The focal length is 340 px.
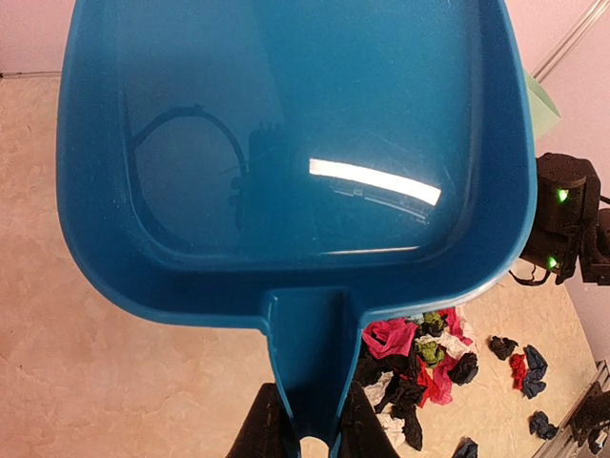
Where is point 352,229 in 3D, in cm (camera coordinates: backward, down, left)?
(-8.8, 0.0, -1.2)

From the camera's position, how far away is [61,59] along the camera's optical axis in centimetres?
38.8

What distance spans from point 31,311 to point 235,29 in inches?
12.03

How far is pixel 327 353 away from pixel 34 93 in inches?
20.94

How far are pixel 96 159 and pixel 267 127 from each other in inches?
1.77

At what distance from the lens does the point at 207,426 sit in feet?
0.821

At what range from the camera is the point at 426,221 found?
0.089 meters

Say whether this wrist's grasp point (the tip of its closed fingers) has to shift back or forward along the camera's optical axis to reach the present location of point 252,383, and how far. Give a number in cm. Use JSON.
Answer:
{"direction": "forward", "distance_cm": 19.4}

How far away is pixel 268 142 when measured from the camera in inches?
3.35

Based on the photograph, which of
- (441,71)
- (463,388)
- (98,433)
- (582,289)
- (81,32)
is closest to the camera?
(81,32)

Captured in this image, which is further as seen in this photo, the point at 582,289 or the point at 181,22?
the point at 582,289

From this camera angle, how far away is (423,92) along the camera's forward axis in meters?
0.086

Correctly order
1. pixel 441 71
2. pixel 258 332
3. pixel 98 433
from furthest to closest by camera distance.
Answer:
pixel 258 332
pixel 98 433
pixel 441 71

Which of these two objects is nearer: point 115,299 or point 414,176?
point 115,299

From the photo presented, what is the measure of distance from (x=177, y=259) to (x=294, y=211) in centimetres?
3.3

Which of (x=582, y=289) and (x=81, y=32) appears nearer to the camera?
(x=81, y=32)

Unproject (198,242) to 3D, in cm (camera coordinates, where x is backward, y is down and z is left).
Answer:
(-8.5, 0.3, 2.8)

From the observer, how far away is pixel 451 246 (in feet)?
0.286

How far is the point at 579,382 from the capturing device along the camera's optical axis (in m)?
0.489

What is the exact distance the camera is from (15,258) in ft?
0.806

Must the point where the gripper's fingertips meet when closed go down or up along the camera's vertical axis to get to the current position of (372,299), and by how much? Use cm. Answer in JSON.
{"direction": "up", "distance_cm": 3.6}

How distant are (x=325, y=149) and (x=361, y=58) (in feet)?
0.093

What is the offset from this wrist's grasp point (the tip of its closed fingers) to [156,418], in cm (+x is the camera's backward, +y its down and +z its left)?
(-14.2, 11.0, 12.8)

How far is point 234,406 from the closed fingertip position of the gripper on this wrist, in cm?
21.6

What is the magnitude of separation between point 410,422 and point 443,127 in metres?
0.333

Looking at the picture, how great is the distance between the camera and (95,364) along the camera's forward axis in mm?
237

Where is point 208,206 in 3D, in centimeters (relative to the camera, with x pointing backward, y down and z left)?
(-8.5, -0.6, 2.5)
